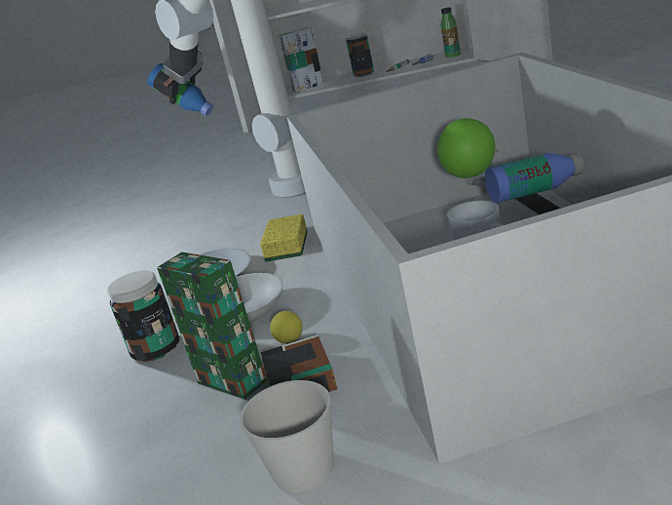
Question: Does the cup @ x=288, y=416 appear deeper in the image than the ball @ x=286, y=327?
[A] Yes
[B] No
Answer: [B] No

Question: Estimate the camera's range to the sponge @ x=283, y=238.
[A] 1.215 metres
[B] 0.484 metres
[C] 0.767 metres
[D] 0.305 metres
Answer: [A] 1.215 metres

Question: What's the depth to the box @ x=213, y=323?
[A] 0.851 metres
[B] 1.403 metres
[C] 0.516 metres
Answer: [A] 0.851 metres

Question: When you look at this photo, can you tell me which of the two, the spot at x=124, y=194 or the spot at x=607, y=350, is positioned farther away from the camera that took it?
[A] the spot at x=607, y=350
[B] the spot at x=124, y=194
Answer: [B] the spot at x=124, y=194

